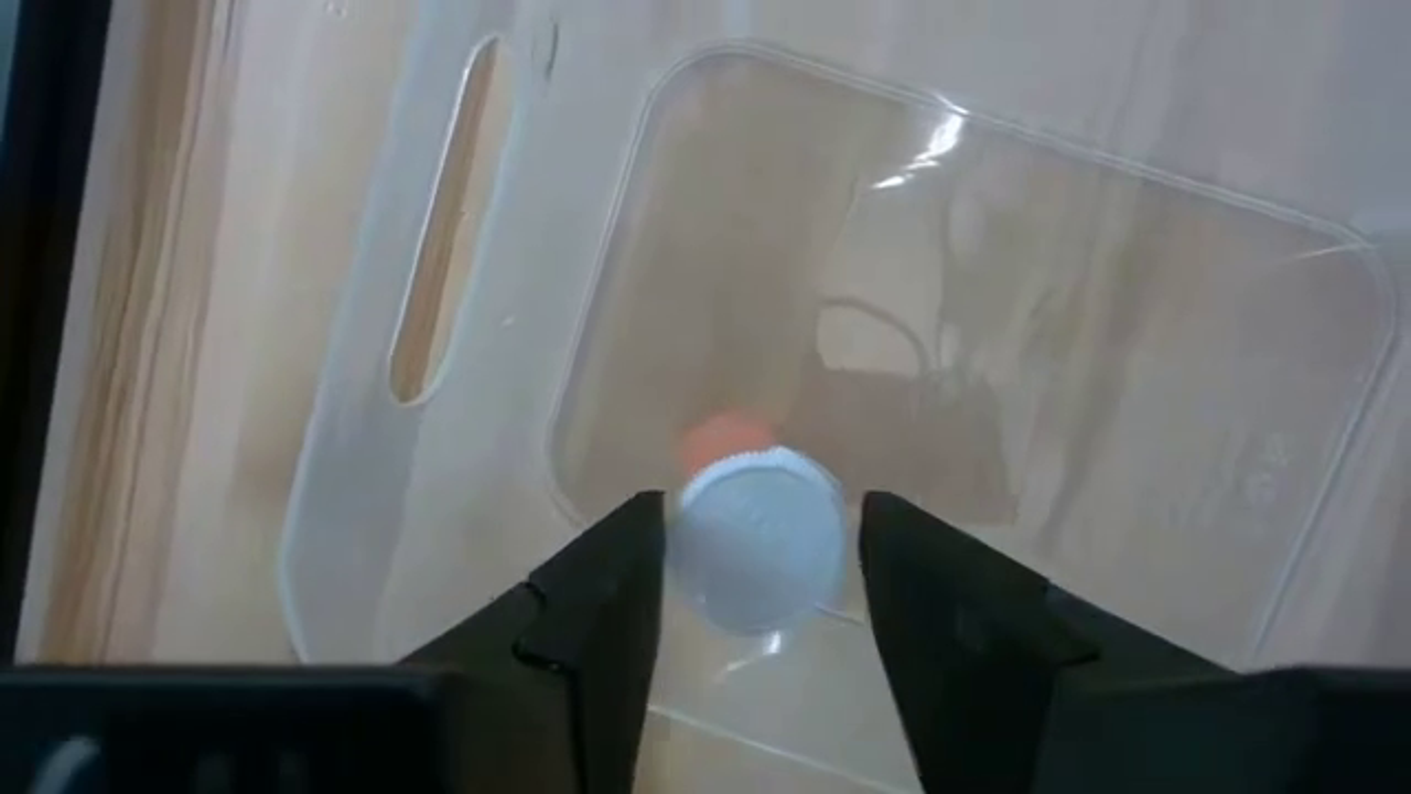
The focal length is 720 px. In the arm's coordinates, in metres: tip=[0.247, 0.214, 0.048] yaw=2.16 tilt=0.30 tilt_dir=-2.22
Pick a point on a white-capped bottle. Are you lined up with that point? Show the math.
White-capped bottle: at (755, 526)
Where the gripper would land: (776, 527)
Error right in the picture ~ -0.003 m
Error up in the picture ~ 0.002 m
Picture right, in the arm's axes = (cos(yaw), sin(yaw)) = (cos(2.16), sin(2.16)) = (-0.556, 0.831)
Picture up, in the arm's axes = (-sin(yaw), cos(yaw)) = (-0.831, -0.556)
Move = error right * picture right + error up * picture up = -0.003 * (-0.556, 0.831) + 0.002 * (-0.831, -0.556) = (0.000, -0.004) m
Goal = tip + move = (0.247, 0.214) + (0.000, -0.004) = (0.247, 0.210) m
Distance to move = sqrt(0.000**2 + (-0.004)**2) = 0.004 m
Lined up (within 0.02 m)? 0.004 < 0.02, so yes
